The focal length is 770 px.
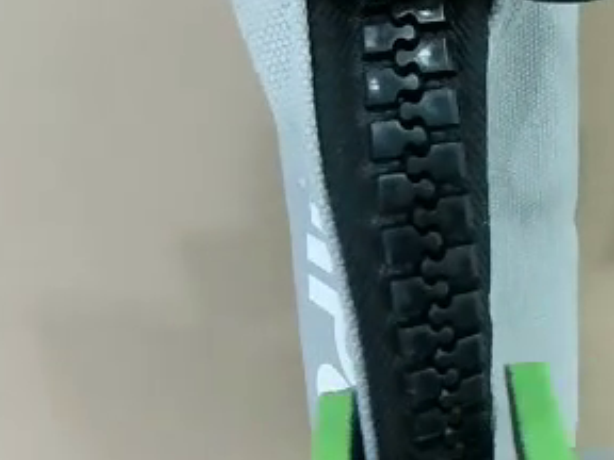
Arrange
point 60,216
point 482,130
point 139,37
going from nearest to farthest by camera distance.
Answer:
point 482,130, point 139,37, point 60,216

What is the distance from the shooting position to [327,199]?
0.115 meters

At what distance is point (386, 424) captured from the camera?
0.407 ft

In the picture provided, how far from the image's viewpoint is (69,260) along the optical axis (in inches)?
9.24

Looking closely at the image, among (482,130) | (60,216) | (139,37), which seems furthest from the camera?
(60,216)

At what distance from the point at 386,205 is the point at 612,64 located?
0.111 m

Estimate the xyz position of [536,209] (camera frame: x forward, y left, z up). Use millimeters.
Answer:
(191, -58, 5)

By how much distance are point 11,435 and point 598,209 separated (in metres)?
0.218

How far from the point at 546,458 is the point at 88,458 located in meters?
0.198

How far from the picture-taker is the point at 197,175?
0.218 m

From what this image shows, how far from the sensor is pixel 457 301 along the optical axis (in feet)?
0.378

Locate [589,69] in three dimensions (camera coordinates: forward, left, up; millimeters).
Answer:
(191, -74, 42)

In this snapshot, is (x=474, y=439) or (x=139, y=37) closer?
(x=474, y=439)

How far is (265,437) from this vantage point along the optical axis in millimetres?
250

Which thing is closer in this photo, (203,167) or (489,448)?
(489,448)

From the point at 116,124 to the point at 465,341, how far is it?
134mm

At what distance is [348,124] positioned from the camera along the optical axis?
0.111 m

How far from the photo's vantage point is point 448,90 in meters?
0.107

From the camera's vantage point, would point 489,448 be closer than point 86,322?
Yes

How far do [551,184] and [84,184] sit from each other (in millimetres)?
133

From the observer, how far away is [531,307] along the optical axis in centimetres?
19.8

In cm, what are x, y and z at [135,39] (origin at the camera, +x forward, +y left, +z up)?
(20.5, 4.8, 5.2)

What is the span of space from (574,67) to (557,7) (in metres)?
0.017
